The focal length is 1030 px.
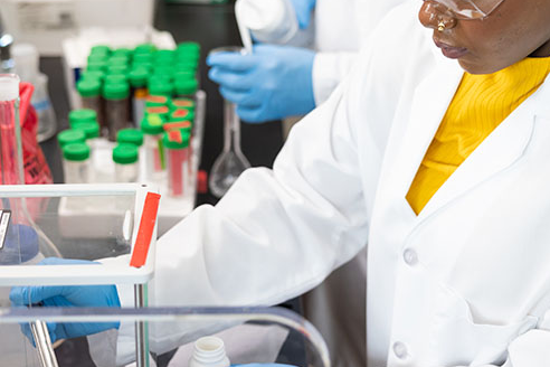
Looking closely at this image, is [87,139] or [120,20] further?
[120,20]

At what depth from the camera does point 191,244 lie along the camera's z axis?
1.56m

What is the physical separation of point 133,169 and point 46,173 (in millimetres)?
157

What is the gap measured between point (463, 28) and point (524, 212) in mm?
257

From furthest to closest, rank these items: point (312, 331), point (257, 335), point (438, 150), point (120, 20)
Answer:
point (120, 20), point (438, 150), point (257, 335), point (312, 331)

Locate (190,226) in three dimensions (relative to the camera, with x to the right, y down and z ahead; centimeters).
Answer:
(-13, 7, 160)

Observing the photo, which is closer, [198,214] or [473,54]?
[473,54]

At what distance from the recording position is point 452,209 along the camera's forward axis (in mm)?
1388

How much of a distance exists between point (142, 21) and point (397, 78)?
3.79ft

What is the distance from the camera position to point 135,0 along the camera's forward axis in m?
2.54

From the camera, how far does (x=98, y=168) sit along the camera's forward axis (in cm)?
191

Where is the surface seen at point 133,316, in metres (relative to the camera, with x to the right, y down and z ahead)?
(-0.13, 0.12, 0.93)

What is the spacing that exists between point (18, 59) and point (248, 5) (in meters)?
0.52

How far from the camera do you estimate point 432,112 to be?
1.46 metres

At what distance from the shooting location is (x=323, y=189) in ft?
5.40

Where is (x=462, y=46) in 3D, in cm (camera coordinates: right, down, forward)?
(23, -17, 125)

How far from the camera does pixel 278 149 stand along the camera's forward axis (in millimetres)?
2203

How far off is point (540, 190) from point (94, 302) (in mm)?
582

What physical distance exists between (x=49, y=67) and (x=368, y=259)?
1225 mm

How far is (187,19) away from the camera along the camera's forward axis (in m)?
2.83

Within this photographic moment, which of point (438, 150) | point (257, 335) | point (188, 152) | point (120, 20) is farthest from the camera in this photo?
point (120, 20)

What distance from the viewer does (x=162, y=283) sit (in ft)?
5.02

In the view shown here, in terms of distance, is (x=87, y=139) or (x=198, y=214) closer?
(x=198, y=214)
